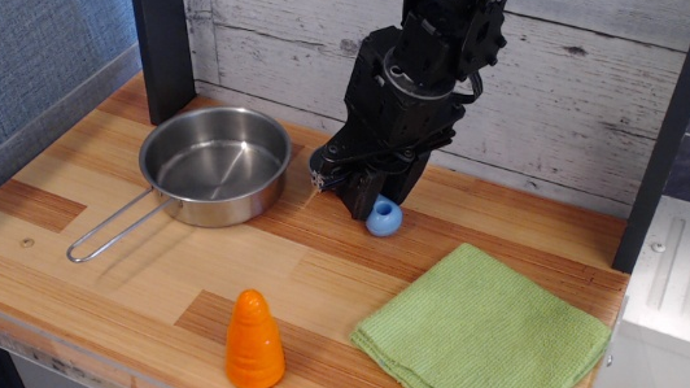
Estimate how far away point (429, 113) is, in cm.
43.3
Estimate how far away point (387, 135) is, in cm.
43.5
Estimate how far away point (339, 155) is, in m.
0.428
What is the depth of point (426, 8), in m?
0.387
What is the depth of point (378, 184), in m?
0.459
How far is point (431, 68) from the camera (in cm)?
39.3
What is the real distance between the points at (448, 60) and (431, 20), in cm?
2.1
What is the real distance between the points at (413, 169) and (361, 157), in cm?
5.0
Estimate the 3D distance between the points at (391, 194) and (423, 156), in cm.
4.3
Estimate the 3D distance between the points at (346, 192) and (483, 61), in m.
0.123
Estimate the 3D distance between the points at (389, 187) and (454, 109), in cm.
6.4
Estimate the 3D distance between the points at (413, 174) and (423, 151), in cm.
1.7
